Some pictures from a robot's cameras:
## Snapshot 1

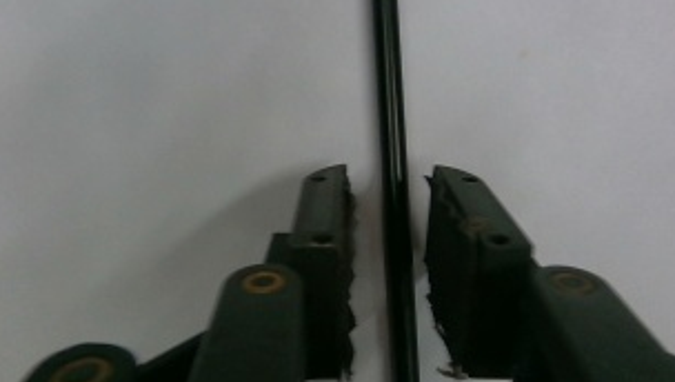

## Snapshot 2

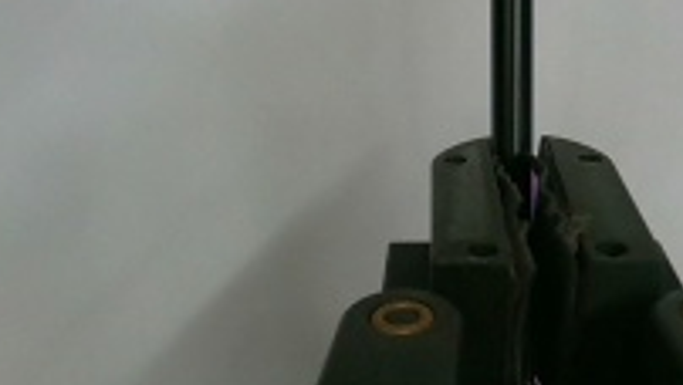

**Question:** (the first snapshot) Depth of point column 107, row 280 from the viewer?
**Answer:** Its depth is about 11.1 cm.

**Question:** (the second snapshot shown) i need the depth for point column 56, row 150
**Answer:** 16.8 cm or so.

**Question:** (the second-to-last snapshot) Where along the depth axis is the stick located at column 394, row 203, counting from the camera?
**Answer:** The stick located at column 394, row 203 sits about 10.9 cm away.

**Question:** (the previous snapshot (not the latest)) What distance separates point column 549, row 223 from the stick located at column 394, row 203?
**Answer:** About 3.7 cm apart.

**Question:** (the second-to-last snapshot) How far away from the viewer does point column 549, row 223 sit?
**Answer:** About 11.1 cm.

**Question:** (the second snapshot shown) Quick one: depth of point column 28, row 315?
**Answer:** That's 16.1 cm.

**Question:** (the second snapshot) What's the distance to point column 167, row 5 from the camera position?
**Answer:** I'd say 17.3 cm.

